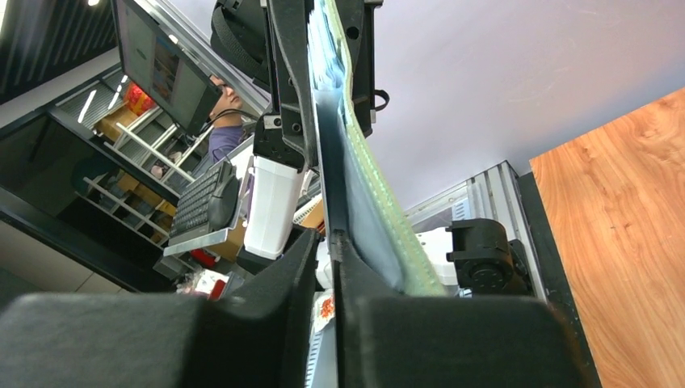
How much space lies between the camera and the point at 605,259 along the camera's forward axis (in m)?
0.446

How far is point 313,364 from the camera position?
72.1 cm

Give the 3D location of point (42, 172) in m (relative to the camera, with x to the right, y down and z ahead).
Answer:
(-3.303, -0.215, 3.825)

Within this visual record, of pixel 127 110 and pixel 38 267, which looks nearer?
pixel 38 267

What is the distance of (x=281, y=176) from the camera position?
15.14 inches

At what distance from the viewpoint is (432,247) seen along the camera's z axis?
0.450 metres

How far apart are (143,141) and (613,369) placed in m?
4.526

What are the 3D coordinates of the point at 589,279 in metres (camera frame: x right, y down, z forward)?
(0.322, 0.113, 0.444)

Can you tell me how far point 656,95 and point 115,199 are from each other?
485.9cm

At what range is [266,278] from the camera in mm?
91

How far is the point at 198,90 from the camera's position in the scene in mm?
577

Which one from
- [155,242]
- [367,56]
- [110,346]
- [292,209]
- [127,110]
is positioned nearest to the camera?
[110,346]

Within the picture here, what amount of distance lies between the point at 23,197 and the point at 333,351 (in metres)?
4.380

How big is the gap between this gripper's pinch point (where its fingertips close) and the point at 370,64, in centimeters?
13.2

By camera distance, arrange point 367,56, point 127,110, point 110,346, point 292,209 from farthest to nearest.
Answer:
point 127,110 → point 292,209 → point 367,56 → point 110,346

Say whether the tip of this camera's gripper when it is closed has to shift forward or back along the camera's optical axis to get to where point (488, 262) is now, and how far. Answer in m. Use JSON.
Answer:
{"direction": "forward", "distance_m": 0.260}

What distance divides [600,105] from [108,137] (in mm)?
4622

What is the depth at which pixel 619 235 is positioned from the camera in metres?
0.451

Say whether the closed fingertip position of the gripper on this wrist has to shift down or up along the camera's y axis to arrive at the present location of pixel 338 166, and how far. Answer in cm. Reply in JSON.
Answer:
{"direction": "up", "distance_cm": 3.0}

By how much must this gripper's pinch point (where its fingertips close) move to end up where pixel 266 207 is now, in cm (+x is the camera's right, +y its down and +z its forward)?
(-8.3, -0.1, 27.3)

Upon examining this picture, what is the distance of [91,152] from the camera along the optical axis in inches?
161.01

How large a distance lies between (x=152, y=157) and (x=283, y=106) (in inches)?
174.37

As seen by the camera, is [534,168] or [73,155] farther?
[73,155]

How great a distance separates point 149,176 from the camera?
13.472 feet

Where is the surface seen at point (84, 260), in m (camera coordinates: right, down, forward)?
(-2.573, 0.694, 3.473)

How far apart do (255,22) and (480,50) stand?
439mm
